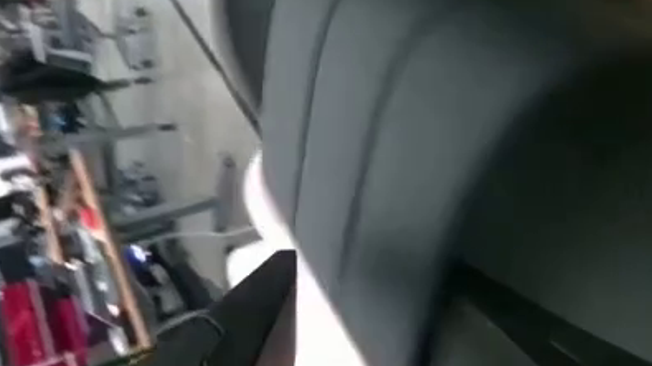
> Need depth of point <61, 221> from the camera.
Point <61, 221> sits about 2.98 metres away.
> Which of the two, point <225, 335> or point <109, 48>, is further from the camera?
The more distant is point <109, 48>.
> I wonder if point <500, 317> is further away from the camera than point <27, 216>. Answer yes or no.
No
> Measure how far point <169, 106> and point <61, 221> are from each other.
Straight line: 1.10 metres.
> Is the separation between point <108, 18> and the camera under 7 metres? Answer yes or no.
Yes
